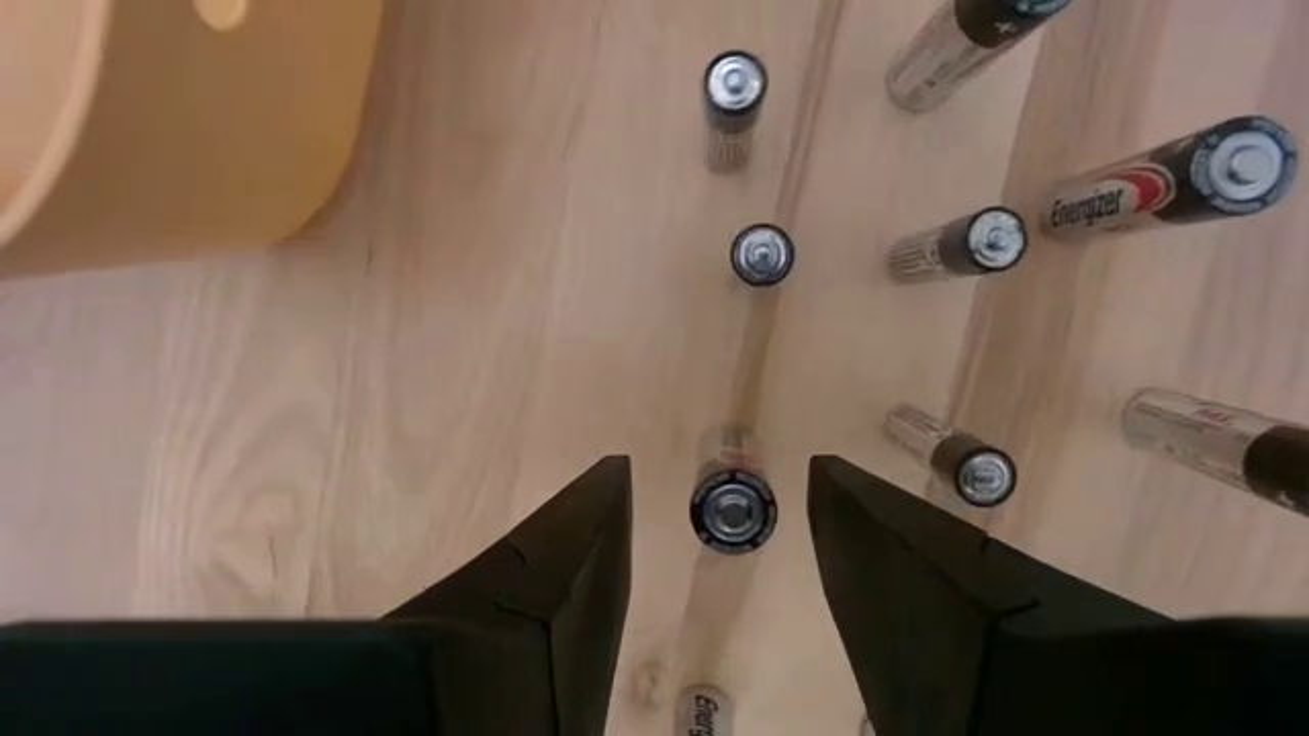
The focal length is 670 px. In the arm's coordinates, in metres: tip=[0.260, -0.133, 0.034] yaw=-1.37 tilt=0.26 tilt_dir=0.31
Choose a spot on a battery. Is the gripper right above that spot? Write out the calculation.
Battery: at (1215, 174)
Where the gripper would land: (721, 491)
Error right in the image: about 0.069 m
Error up in the image: about 0.049 m
Image right, in the arm's axes = (cos(yaw), sin(yaw)) = (cos(-1.37), sin(-1.37)) = (0.199, -0.980)
Image up, in the arm's axes = (-sin(yaw), cos(yaw)) = (0.980, 0.199)
Move = error right * image right + error up * image up = 0.069 * (0.199, -0.980) + 0.049 * (0.980, 0.199) = (0.062, -0.058) m
Target = tip + move = (0.260, -0.133) + (0.062, -0.058) = (0.322, -0.191) m
Distance to move = sqrt(0.062^2 + (-0.058)^2) = 0.085 m
Lined up (within 0.02 m)? 0.085 >= 0.02, so no
